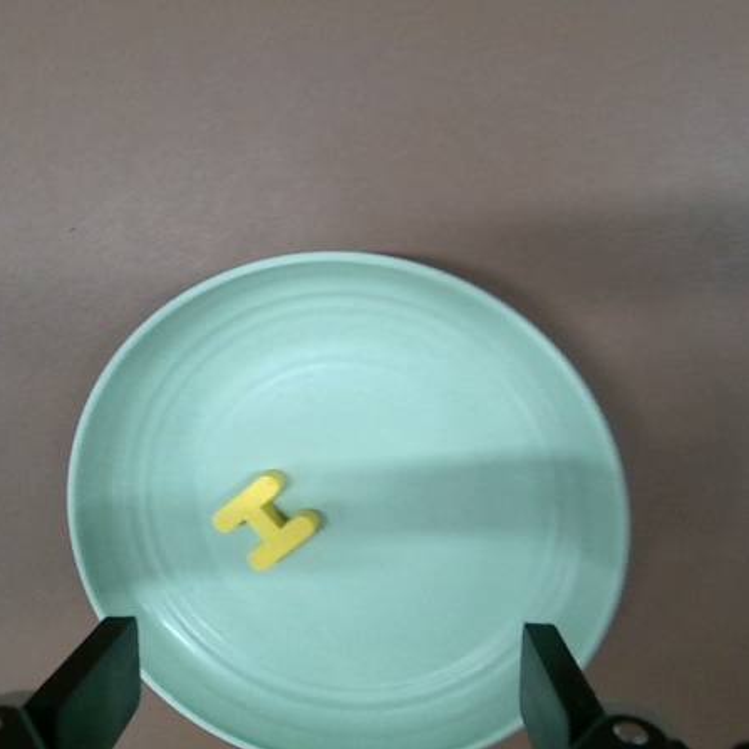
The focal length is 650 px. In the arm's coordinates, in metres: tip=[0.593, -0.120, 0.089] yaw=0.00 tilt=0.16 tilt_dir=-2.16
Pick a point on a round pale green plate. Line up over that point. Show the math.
Round pale green plate: at (501, 419)
Where the gripper would land: (365, 520)
Gap right in the picture ≈ 0.050 m
Gap up in the picture ≈ 0.041 m
Picture right, in the arm's axes = (cos(yaw), sin(yaw)) = (cos(0.00), sin(0.00)) = (1.000, 0.000)
Picture up, in the arm's axes = (-sin(yaw), cos(yaw)) = (0.000, 1.000)
Move = gap right * picture right + gap up * picture up = 0.050 * (1.000, 0.000) + 0.041 * (0.000, 1.000) = (0.050, 0.041) m
Target = tip + move = (0.593, -0.120) + (0.050, 0.041) = (0.643, -0.079) m
Length of the move = sqrt(0.050^2 + 0.041^2) = 0.065 m
Lined up already (within 0.02 m)? 0.065 >= 0.02, so no
